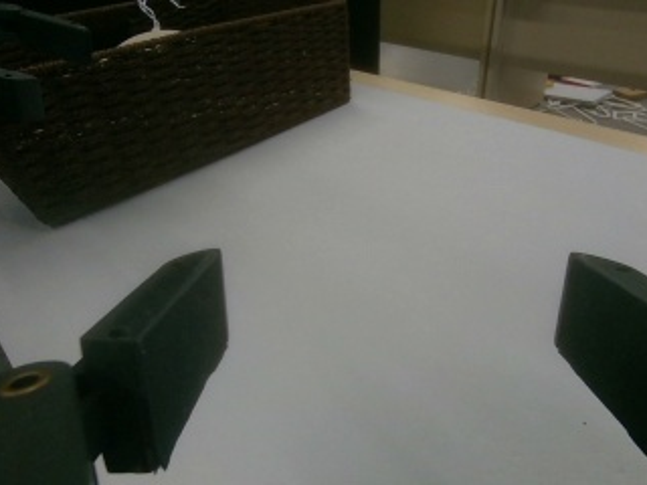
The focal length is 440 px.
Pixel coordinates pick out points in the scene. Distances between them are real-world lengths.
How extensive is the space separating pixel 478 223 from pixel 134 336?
0.310 m

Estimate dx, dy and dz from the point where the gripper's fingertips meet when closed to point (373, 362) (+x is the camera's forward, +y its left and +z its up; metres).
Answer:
(0.132, -0.012, -0.060)

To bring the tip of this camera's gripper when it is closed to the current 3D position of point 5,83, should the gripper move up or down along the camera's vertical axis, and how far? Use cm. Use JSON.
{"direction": "up", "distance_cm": 8.8}

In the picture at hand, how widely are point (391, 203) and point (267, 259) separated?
118 millimetres

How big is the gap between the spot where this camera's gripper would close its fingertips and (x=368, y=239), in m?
0.222

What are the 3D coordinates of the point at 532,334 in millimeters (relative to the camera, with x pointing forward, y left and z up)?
(247, -121, -53)

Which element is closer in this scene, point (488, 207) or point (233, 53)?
point (488, 207)

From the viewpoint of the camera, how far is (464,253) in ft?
1.016

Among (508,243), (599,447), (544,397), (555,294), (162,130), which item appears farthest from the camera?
(162,130)

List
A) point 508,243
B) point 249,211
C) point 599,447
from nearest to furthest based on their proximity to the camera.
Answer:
point 599,447 < point 508,243 < point 249,211

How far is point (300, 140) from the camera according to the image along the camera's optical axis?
1.595 ft

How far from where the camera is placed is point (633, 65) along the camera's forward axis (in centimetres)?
127.6

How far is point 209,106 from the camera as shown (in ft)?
1.418

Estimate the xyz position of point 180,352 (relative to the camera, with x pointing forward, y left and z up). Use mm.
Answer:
(79, 25, -20)

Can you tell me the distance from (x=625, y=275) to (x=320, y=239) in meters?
0.264

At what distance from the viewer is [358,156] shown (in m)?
0.443

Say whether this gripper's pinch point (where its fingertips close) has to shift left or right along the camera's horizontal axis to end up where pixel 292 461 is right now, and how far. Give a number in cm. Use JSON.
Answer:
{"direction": "left", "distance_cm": 3.0}

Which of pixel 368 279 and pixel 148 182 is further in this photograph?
pixel 148 182

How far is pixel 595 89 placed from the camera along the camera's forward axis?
2.098 metres

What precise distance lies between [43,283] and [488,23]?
1832mm

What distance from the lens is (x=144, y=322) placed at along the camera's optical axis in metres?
0.071

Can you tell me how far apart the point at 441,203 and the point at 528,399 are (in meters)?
0.186

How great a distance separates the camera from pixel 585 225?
323 millimetres

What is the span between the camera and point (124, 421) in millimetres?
70

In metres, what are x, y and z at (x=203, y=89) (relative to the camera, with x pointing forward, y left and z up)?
(0.422, 0.113, 0.144)

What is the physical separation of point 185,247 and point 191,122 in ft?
0.469

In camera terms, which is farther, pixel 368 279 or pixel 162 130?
pixel 162 130
